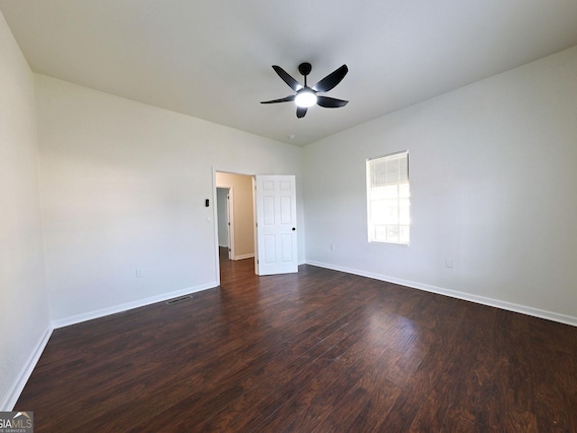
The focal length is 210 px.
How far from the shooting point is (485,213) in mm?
2729

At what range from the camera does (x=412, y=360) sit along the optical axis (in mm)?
1816

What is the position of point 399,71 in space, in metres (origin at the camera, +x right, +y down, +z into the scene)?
(1.33, -1.73, 2.51)

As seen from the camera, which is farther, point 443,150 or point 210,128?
point 210,128

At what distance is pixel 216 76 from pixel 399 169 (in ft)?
10.2

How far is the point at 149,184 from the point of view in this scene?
326cm

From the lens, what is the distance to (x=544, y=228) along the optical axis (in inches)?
92.7

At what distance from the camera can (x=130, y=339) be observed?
2.32 m

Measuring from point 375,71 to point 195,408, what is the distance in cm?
361

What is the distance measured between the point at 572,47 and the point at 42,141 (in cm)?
589

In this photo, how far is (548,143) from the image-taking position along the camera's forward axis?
2306mm

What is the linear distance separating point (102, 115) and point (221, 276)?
10.7ft

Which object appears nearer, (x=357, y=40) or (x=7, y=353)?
(x=7, y=353)

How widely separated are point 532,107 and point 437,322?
2701 mm

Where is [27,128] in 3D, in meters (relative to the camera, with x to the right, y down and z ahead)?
(-2.66, -0.90, 2.24)

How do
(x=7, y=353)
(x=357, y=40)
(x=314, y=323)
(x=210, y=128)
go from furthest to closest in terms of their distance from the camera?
(x=210, y=128), (x=314, y=323), (x=357, y=40), (x=7, y=353)

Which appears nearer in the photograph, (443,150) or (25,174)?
(25,174)

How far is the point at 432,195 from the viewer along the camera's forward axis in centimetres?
319

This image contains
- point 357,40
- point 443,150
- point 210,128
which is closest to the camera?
point 357,40

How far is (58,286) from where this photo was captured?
2610mm

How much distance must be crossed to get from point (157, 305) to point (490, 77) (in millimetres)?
5411

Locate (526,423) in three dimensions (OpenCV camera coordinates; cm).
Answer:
(143, 124, 124)

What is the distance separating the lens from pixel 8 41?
1.88 m
